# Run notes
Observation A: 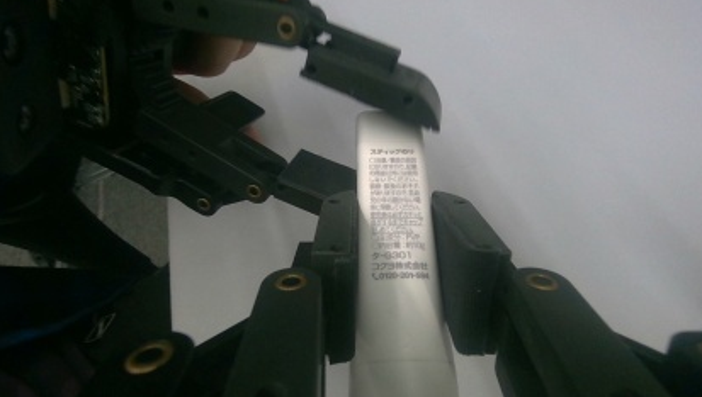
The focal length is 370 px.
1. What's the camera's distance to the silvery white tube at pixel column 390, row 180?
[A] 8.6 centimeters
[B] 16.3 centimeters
A
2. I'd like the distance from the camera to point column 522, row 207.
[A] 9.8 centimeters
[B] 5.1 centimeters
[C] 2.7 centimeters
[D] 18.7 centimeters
D
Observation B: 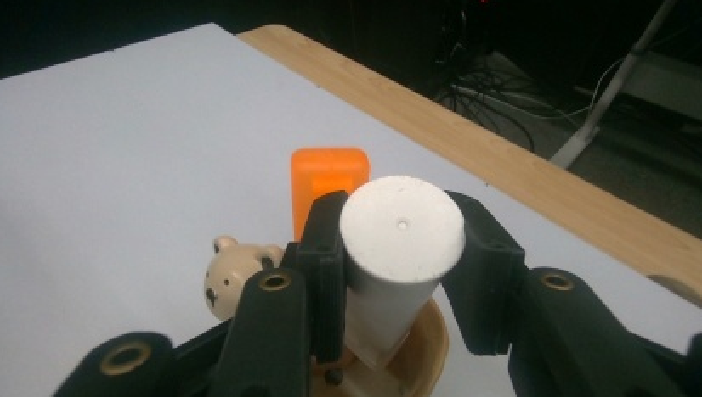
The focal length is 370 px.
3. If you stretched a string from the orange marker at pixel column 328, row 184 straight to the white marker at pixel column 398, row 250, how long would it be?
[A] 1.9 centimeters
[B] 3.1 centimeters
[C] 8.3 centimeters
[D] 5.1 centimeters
D
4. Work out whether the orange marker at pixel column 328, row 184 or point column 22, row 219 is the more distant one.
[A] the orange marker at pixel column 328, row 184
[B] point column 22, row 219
B
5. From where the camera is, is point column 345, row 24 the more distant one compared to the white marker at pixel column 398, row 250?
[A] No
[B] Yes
B
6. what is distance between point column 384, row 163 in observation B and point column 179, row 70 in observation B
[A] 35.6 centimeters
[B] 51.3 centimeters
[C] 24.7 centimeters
C
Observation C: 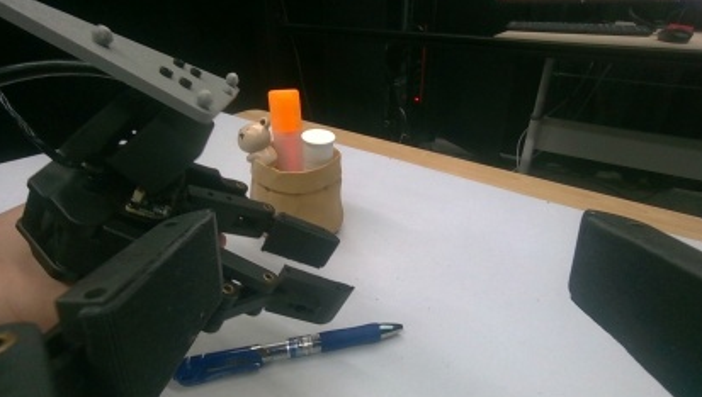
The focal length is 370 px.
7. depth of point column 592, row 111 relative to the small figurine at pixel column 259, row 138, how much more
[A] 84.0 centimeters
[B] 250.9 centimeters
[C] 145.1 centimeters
C
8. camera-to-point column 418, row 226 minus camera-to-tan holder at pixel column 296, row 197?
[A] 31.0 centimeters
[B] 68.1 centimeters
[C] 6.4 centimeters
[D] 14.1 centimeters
C
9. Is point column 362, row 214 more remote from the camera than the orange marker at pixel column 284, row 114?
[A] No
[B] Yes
B
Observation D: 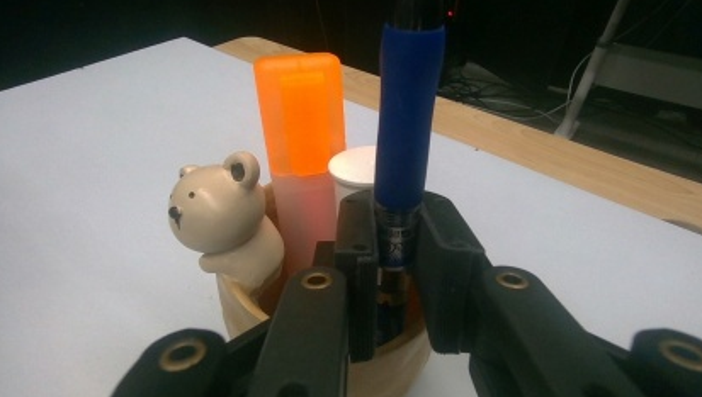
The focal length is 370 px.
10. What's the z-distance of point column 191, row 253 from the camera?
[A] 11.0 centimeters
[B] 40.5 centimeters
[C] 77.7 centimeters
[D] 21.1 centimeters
D
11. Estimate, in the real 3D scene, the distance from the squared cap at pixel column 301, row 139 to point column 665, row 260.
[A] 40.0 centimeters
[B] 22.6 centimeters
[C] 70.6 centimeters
B
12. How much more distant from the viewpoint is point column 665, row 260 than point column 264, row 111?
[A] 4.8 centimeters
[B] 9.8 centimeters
B
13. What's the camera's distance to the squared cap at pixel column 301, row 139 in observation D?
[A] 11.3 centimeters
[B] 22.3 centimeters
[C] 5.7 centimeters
A
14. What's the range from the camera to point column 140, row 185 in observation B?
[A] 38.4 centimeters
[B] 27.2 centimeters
B
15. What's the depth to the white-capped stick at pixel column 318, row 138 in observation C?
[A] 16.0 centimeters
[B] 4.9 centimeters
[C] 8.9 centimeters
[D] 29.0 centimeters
D
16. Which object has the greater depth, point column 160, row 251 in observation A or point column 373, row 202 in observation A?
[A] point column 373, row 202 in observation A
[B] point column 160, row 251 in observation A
B
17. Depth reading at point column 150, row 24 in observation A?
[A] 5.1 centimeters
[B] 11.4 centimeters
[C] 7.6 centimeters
B
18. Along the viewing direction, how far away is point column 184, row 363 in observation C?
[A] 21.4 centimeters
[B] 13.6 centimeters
A
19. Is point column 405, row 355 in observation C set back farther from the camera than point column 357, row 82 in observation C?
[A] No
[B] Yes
A
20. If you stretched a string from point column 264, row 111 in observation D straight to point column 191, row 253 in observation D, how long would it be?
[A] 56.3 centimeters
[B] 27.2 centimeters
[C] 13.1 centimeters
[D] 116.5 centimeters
C
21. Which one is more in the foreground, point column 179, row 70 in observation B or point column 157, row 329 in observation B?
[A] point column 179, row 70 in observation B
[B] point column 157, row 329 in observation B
B
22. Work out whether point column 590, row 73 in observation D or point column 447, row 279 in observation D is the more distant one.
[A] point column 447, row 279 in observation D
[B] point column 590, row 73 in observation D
B
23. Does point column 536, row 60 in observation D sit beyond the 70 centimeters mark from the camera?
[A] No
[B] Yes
B
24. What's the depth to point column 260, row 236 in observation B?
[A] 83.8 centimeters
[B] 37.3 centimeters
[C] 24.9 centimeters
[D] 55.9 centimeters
C
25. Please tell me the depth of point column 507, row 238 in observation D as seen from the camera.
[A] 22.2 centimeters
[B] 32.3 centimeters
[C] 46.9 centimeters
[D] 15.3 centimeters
A
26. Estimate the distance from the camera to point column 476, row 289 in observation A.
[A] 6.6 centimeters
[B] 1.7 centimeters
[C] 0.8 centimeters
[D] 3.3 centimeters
A
